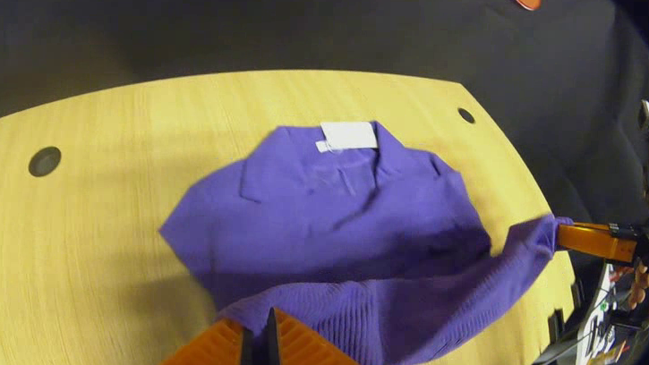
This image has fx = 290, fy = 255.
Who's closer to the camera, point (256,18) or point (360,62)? point (256,18)
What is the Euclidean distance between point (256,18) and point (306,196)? approximately 30.2 cm
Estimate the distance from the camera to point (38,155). approximately 26.1 cm
